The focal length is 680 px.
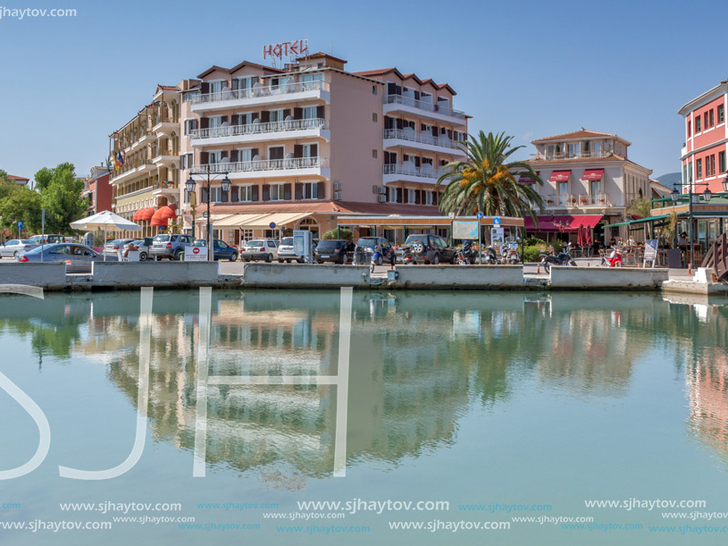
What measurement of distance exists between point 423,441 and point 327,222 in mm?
44042

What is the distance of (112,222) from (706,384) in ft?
113

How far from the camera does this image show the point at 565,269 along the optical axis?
103ft

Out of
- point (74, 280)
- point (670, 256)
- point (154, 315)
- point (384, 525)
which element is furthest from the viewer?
point (670, 256)

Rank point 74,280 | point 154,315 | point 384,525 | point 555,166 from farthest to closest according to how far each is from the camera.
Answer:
point 555,166
point 74,280
point 154,315
point 384,525

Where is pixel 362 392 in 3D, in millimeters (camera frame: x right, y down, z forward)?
(-31, 2077, 11727)

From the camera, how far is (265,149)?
2179 inches

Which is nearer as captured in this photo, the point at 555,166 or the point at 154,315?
the point at 154,315

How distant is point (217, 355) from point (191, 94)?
161ft

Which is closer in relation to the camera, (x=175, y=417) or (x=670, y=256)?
(x=175, y=417)

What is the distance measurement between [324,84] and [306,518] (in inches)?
1929

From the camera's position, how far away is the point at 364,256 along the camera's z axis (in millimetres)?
37004

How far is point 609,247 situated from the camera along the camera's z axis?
53.4m

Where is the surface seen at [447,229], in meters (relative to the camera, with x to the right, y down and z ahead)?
(7.10, -3.74, 57.85)

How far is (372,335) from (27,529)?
12.4 meters

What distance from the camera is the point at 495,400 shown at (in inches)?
447

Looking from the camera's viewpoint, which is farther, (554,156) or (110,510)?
(554,156)

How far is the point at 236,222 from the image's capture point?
52.9m

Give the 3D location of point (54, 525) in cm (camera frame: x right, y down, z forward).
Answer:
(-303, 248, 659)

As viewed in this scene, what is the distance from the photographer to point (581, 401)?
11.3m

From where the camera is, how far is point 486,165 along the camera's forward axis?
4834 centimetres

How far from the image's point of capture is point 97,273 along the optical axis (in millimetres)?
29395

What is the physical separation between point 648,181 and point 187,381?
73055 millimetres
